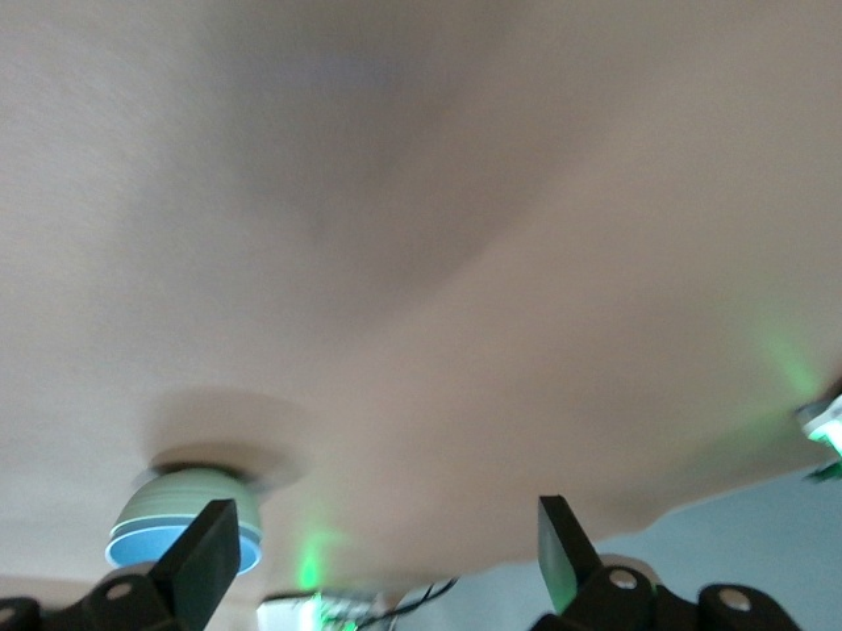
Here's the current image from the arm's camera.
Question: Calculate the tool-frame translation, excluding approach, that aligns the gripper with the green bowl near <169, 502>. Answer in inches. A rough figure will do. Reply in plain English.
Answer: The in-plane displacement from the gripper axis to the green bowl near <169, 502> amounts to 8 inches left and 5 inches down.

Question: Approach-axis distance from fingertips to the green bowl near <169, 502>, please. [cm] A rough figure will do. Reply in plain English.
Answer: Moving straight along its axis, the tool tip reaches the level of the green bowl near <169, 502> after 26 centimeters.

